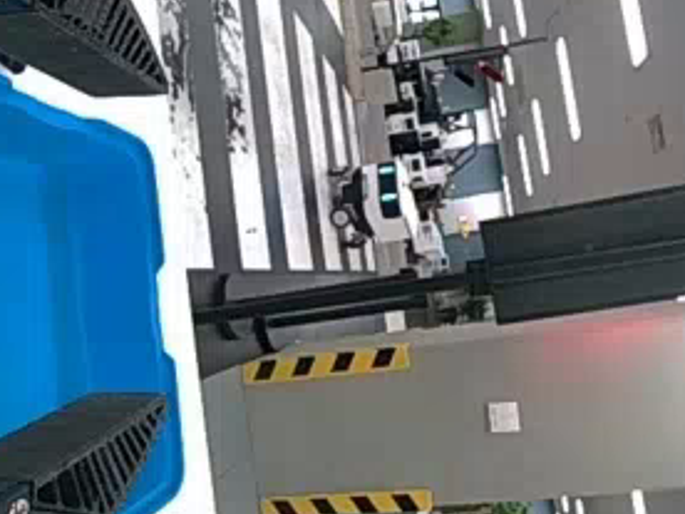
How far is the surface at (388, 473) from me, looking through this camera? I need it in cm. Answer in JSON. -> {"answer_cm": 239.7}
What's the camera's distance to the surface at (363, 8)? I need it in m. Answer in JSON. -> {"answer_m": 7.563}
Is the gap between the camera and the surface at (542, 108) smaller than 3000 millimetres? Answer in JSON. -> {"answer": false}
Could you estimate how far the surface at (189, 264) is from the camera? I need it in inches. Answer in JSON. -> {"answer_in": 88.4}
